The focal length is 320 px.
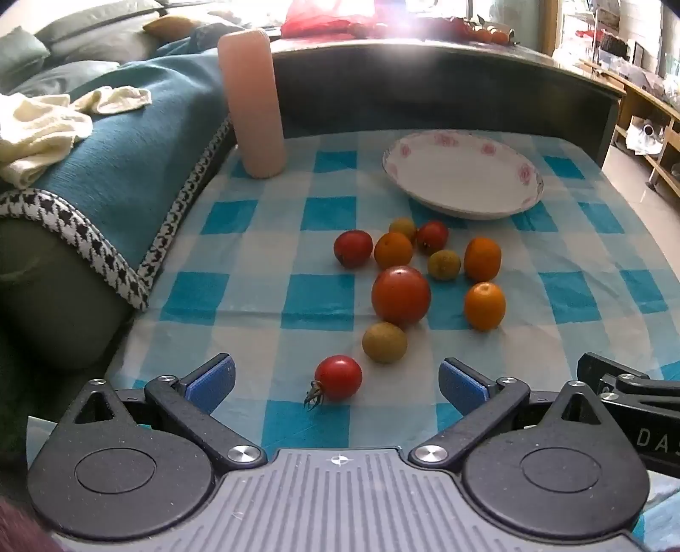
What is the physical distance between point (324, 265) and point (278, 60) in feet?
0.97

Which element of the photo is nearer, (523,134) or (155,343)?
(155,343)

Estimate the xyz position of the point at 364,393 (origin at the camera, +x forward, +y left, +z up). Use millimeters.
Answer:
(198, -16, -69)

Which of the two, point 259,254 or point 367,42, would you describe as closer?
point 259,254

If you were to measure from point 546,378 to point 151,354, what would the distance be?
30.2cm

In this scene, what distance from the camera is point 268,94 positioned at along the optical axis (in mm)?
297

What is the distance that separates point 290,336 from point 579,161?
0.49m

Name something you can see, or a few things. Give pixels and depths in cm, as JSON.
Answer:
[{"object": "small stemmed cherry tomato", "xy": [338, 377], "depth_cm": 18.4}, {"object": "pink cylinder", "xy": [254, 102], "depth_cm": 29.4}]

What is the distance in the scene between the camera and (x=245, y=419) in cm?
19.0

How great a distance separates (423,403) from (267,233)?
0.21 metres

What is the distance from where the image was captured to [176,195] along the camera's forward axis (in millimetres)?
302

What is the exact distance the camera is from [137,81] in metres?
0.28

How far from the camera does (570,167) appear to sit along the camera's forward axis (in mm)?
349

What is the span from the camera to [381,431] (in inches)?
7.12

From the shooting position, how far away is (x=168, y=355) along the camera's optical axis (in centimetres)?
22.1

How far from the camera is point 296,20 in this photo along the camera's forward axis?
597mm

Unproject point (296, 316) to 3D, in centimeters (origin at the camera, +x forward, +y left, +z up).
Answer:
(24.1, 3.3, -2.2)
